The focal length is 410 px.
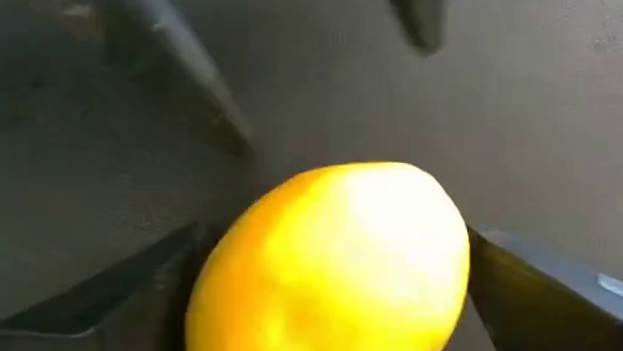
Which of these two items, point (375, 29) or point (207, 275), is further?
point (375, 29)

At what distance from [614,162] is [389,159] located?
0.073 metres

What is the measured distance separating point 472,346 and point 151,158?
0.100 metres

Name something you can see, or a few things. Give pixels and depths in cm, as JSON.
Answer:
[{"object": "yellow lemon", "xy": [327, 284], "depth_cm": 7.1}]

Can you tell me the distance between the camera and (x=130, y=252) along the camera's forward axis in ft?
0.332

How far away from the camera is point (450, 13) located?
12.8 centimetres

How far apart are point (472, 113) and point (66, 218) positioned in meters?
0.117

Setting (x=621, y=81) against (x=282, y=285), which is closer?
(x=282, y=285)

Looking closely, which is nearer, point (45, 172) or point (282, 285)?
point (282, 285)

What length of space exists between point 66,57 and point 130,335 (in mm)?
81

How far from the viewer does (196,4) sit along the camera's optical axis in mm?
117

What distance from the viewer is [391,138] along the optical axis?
0.385 ft

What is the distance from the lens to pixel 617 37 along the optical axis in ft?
0.444

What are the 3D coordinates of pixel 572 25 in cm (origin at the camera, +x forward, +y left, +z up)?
(13.4, -8.6, 4.9)

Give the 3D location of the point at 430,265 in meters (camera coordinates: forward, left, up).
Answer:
(0.076, -0.022, -0.017)

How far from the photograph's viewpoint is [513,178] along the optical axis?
0.395 ft

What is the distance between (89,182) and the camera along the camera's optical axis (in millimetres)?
103

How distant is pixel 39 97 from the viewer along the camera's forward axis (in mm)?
106
